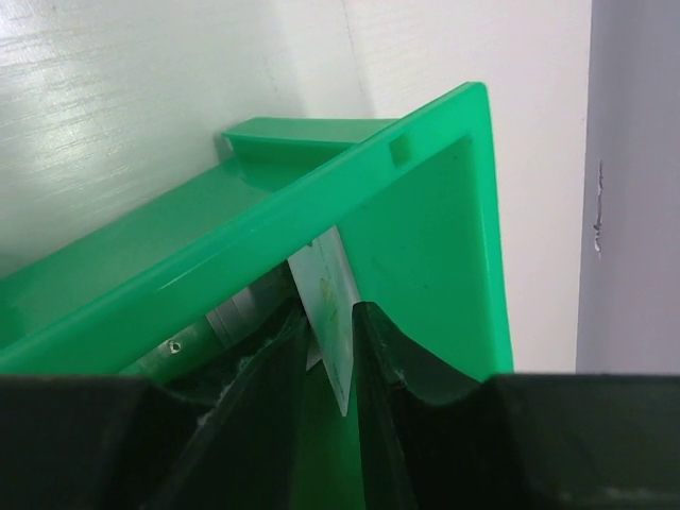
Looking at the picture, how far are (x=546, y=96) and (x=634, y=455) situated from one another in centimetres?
30.6

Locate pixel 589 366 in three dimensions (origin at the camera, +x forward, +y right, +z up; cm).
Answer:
(49.4, 29.5, -13.3)

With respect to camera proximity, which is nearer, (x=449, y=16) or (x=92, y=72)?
(x=92, y=72)

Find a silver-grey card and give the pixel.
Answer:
(327, 282)

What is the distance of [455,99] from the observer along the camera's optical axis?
0.090 m

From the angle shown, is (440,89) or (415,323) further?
(440,89)

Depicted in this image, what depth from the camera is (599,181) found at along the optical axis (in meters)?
0.384

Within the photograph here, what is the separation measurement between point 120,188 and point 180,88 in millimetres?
36

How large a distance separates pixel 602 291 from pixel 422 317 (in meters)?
0.374

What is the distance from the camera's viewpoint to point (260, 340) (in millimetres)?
98

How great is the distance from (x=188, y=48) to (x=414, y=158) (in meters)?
0.086

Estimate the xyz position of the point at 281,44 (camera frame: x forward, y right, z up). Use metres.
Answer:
(0.146, -0.021, 0.074)

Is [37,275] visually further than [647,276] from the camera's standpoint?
No

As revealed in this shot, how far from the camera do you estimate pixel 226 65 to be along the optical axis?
13.6 cm

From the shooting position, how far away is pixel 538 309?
15.14 inches

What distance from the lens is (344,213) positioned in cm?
7.8

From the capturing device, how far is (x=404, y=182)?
0.399ft

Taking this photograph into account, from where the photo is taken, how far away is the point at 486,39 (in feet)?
0.733
